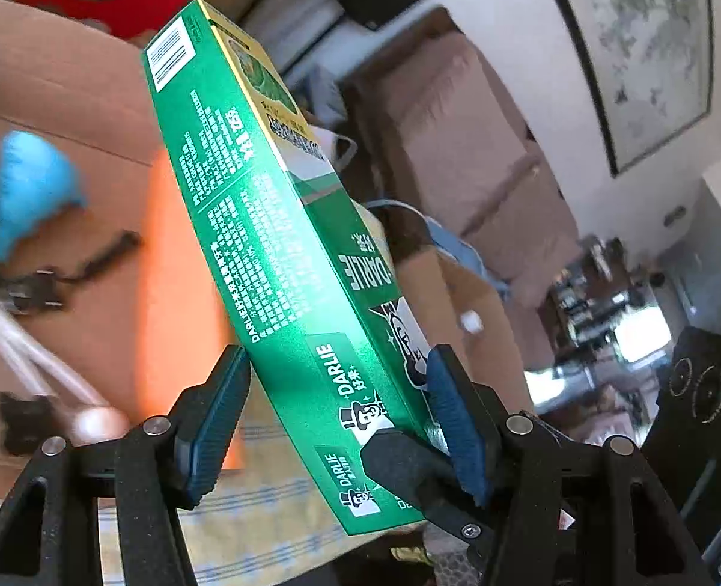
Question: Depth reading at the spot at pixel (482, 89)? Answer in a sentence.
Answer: Seen from the camera, the spot at pixel (482, 89) lies at a depth of 0.957 meters.

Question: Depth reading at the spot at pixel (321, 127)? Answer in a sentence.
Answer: Seen from the camera, the spot at pixel (321, 127) lies at a depth of 0.856 meters.

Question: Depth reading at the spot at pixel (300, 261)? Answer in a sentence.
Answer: Seen from the camera, the spot at pixel (300, 261) lies at a depth of 0.112 meters.

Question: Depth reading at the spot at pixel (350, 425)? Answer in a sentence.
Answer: Seen from the camera, the spot at pixel (350, 425) lies at a depth of 0.113 meters.

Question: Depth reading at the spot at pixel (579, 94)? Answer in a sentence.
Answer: Seen from the camera, the spot at pixel (579, 94) lies at a depth of 1.263 meters.

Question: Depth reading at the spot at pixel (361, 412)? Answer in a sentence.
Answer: Seen from the camera, the spot at pixel (361, 412) lies at a depth of 0.111 meters.

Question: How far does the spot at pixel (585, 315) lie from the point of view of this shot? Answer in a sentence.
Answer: The distance from the camera to the spot at pixel (585, 315) is 2.594 meters.

